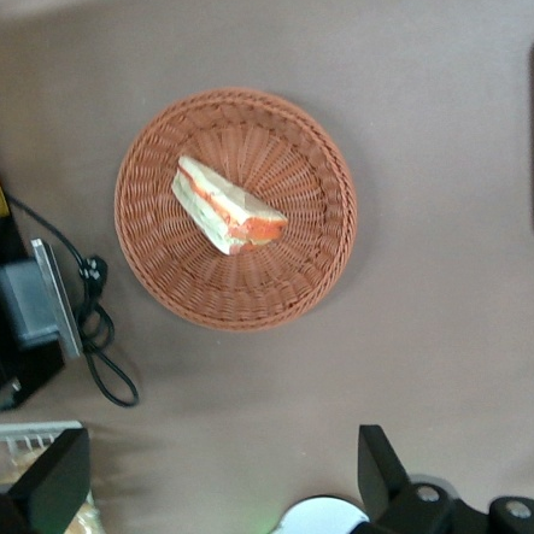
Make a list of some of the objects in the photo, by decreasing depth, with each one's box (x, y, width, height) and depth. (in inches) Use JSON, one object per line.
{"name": "brown wicker basket", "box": [116, 88, 241, 243], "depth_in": 22.4}
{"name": "sandwich", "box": [171, 155, 117, 99], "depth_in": 21.1}

